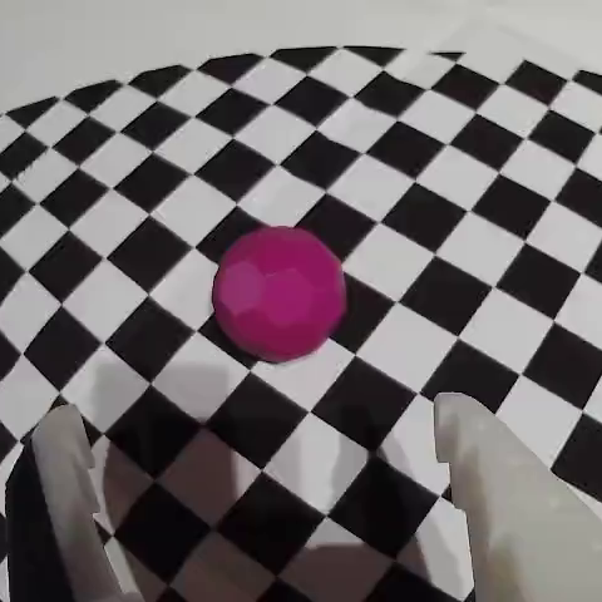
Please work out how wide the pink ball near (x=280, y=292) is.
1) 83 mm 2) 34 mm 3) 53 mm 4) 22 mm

2)

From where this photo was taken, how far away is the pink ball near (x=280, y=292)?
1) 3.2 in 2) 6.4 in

2)

